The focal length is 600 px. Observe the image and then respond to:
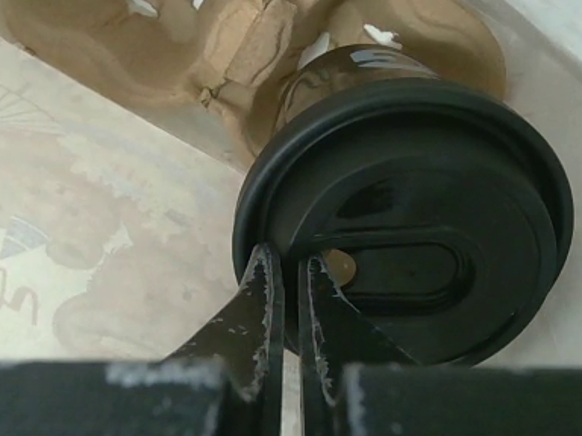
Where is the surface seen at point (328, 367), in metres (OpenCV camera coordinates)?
(0.005, 0.019, 0.077)

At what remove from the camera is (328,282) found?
11.7 cm

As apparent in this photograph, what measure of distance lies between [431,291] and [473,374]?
0.12 meters

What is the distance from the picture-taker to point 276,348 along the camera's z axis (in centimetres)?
8.7

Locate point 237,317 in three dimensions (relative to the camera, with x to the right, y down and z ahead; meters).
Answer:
(-0.009, 0.016, 0.098)

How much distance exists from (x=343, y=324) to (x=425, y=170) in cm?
4.8

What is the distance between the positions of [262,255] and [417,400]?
0.10 m

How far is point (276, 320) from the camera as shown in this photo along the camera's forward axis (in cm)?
9.8

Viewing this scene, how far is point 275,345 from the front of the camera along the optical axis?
8.8 cm

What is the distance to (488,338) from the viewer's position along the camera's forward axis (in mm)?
156

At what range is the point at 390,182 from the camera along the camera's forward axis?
13.1 cm

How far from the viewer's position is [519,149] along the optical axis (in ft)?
0.46

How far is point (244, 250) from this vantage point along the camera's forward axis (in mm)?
146

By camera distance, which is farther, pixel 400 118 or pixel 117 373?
pixel 400 118

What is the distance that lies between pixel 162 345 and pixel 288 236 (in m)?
0.05

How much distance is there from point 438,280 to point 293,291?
0.05m

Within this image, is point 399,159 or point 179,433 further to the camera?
point 399,159

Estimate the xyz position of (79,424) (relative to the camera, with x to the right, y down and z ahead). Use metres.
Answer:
(-0.011, 0.011, 0.033)

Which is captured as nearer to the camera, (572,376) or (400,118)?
(572,376)

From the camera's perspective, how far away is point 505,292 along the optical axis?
0.15 meters
